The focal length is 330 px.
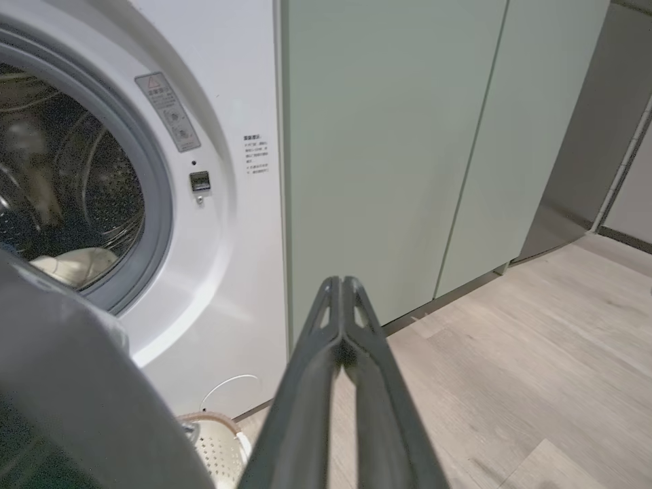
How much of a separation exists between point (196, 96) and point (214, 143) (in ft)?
0.18

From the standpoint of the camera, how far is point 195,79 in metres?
0.32

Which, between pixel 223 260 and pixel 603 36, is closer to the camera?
pixel 223 260

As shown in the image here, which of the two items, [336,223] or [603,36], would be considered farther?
[603,36]

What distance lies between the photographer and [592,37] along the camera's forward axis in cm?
70.0

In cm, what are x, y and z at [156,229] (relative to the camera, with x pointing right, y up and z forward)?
(-19.7, 1.7, 39.2)

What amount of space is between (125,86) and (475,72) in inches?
20.66

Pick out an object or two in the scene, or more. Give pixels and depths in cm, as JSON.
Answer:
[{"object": "darker grey panel", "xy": [589, 136], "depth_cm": 94.2}]

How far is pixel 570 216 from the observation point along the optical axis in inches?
46.71

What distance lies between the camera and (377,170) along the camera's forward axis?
20.55 inches

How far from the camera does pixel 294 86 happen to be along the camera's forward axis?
0.38 m

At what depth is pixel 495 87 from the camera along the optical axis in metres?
0.59

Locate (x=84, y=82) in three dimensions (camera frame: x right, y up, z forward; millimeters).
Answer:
(-213, 143, 289)

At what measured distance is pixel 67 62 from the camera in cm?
27.5

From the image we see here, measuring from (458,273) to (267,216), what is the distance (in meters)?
0.63

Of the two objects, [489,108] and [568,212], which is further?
[568,212]

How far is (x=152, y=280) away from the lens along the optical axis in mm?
427

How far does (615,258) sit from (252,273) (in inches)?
58.46
